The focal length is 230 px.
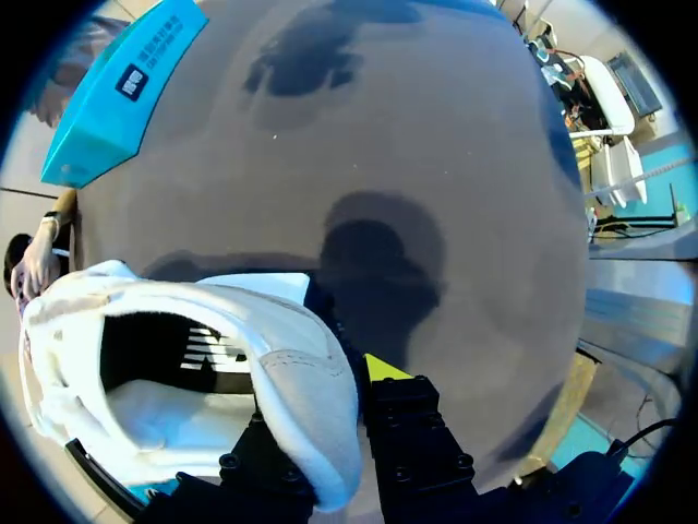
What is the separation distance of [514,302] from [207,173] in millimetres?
346

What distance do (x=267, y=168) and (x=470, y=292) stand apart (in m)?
0.22

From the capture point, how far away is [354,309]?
196 mm

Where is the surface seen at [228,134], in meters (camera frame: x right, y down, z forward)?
(-0.128, -0.143, 0.195)

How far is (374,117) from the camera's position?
0.19 m

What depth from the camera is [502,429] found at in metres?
0.19

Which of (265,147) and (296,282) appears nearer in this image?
(296,282)

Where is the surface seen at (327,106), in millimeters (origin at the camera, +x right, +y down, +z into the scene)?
(-20, -161, 190)

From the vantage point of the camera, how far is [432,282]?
0.19 metres

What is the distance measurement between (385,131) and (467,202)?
0.332 ft

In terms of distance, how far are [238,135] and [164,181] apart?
0.11 meters

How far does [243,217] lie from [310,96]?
144 mm

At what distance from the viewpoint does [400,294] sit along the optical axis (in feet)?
0.64

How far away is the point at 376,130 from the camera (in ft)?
0.62

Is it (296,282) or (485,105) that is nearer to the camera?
(296,282)

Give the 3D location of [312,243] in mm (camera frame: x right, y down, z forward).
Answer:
(-30, -20, 195)

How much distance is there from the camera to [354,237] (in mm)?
194

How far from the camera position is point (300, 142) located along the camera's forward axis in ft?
0.63

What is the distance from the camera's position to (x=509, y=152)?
183 mm

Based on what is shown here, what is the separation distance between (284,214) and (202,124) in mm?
170
